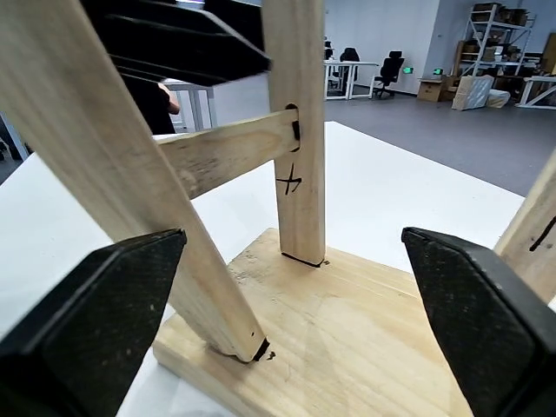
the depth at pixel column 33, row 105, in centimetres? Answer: Close to 7.2 cm.
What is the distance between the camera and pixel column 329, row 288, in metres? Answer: Around 0.200 m.
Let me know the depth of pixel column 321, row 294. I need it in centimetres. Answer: The depth is 19.5 cm.
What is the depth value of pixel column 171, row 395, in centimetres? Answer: That's 16.0 cm.
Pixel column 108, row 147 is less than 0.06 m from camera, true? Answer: No
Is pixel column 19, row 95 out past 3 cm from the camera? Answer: Yes
